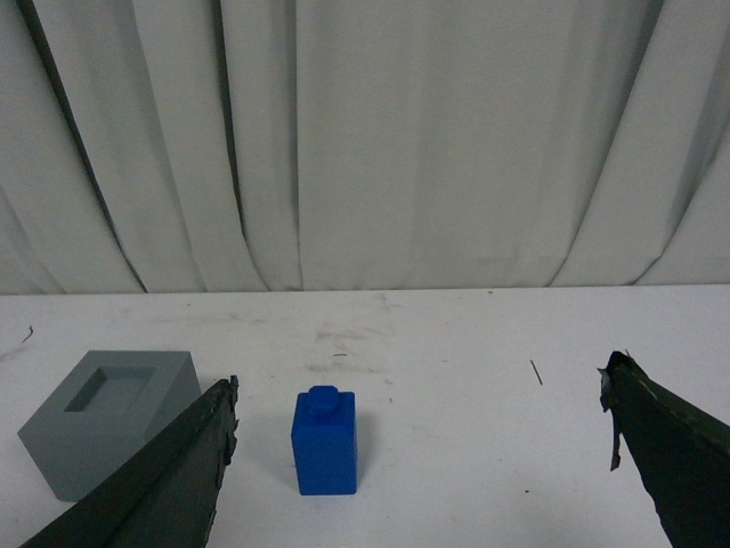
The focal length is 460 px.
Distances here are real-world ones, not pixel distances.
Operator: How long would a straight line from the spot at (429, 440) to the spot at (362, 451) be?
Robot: 6.1 centimeters or so.
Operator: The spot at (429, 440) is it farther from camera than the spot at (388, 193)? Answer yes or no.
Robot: no
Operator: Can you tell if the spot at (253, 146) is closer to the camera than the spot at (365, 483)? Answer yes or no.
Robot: no
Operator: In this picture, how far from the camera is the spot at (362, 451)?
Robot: Close to 39.5 centimeters.
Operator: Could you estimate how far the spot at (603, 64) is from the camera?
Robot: I'd say 45.0 centimeters.
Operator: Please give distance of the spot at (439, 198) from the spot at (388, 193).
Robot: About 6.1 centimeters, straight-line.
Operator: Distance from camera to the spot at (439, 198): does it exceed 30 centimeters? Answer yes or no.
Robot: yes
